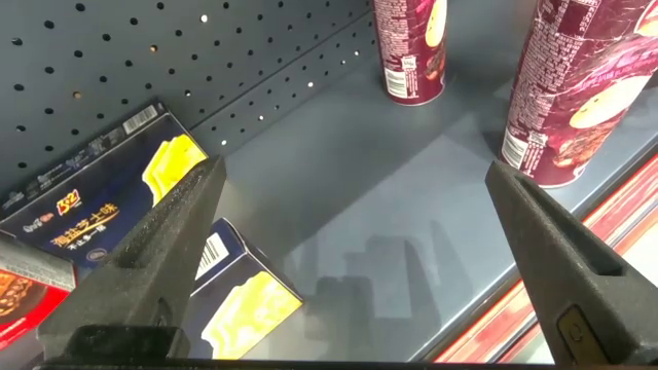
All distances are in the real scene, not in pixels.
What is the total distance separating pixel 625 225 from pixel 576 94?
137mm

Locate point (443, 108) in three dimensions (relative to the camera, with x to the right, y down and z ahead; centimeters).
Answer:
(12.0, -8.4, 34.8)

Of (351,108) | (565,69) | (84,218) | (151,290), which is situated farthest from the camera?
(351,108)

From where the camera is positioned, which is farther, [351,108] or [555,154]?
[351,108]

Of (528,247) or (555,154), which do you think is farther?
(555,154)

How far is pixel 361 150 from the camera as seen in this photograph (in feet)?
1.096

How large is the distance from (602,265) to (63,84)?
31.1cm

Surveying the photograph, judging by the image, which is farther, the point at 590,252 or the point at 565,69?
the point at 565,69

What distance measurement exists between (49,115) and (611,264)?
0.320 m

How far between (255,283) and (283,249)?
0.098 meters

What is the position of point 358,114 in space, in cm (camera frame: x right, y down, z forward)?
(3.3, -8.1, 36.2)

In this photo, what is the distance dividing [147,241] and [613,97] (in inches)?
9.38

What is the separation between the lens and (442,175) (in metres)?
0.299

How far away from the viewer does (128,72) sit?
0.258 m

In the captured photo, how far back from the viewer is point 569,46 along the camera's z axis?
0.172 meters

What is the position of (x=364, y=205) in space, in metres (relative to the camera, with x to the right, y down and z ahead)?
(0.033, 0.014, 0.298)

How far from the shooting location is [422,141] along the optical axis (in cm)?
32.7

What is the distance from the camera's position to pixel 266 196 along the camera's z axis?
324 mm

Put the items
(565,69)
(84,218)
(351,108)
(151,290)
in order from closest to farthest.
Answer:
(151,290) < (565,69) < (84,218) < (351,108)

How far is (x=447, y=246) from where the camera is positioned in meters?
0.262

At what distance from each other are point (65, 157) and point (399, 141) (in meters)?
0.286

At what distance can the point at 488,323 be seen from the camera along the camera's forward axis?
9.10 inches

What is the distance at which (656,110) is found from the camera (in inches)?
11.64
